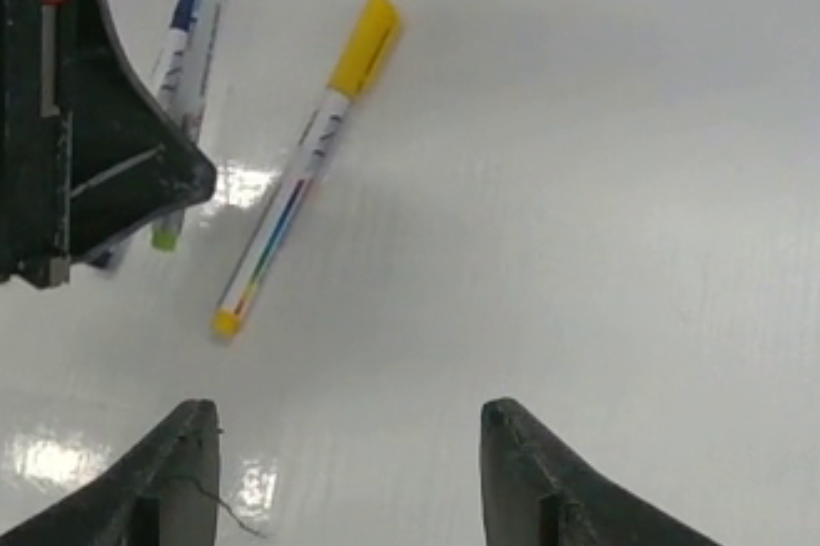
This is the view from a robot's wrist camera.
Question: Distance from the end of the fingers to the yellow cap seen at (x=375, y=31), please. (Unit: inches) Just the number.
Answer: 9.9

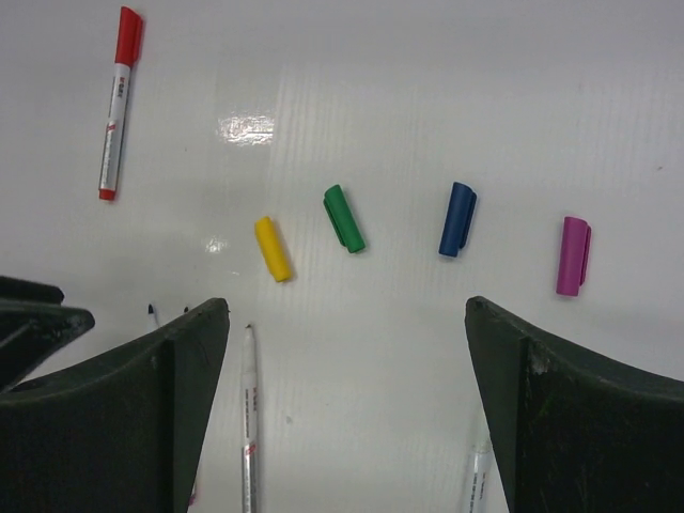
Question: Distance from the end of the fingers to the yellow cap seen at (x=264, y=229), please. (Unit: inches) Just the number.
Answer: 5.3

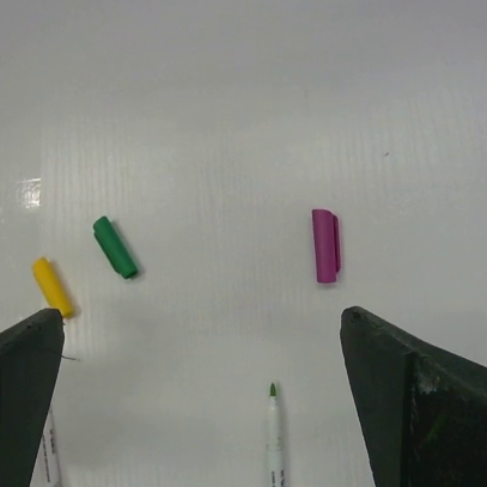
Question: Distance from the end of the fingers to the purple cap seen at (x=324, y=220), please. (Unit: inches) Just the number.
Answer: 5.6

